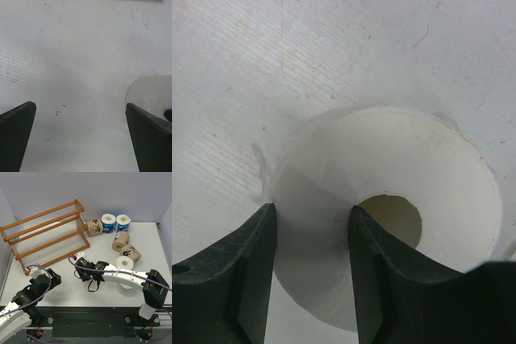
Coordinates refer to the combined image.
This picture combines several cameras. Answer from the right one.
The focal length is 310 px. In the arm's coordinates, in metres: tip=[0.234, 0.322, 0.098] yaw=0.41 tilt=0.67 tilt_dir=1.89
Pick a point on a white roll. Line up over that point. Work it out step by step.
White roll: pixel (418, 165)
Going straight down, the gripper lands at: (311, 209)
Gap right in the picture ≈ 0.046 m
Gap up in the picture ≈ 0.023 m
Picture right, in the arm's axes = (cos(yaw), sin(yaw)) = (cos(0.41), sin(0.41)) = (0.917, 0.399)
Picture up, in the arm's axes = (-sin(yaw), cos(yaw)) = (-0.399, 0.917)
Move = gap right × picture right + gap up × picture up = 0.046 × (0.917, 0.399) + 0.023 × (-0.399, 0.917) = (0.033, 0.039) m
Goal = tip + move = (0.234, 0.322) + (0.033, 0.039) = (0.267, 0.361) m
Distance to move = √(0.033² + 0.039²) = 0.051 m
Lined up before the move (within 0.02 m)? 0.051 ≥ 0.02, so no
